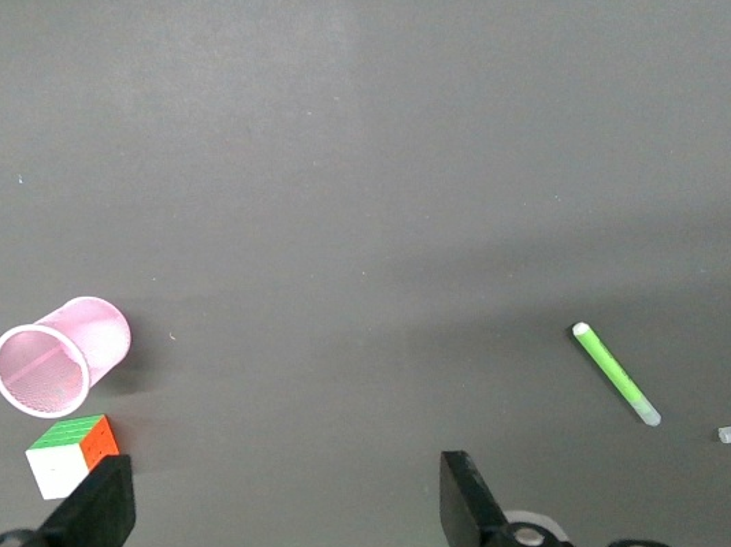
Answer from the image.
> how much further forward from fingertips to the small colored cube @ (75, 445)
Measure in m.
0.352 m
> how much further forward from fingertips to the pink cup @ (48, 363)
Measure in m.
0.356 m
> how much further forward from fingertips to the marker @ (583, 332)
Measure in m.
0.337 m
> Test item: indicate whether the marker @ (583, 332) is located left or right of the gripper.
right
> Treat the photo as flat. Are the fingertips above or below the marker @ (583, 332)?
below
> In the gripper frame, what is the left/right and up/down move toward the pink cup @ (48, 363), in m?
0.261 m to the left, 0.044 m down
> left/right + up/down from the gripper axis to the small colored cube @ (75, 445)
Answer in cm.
23.6 cm to the left, 12.6 cm down
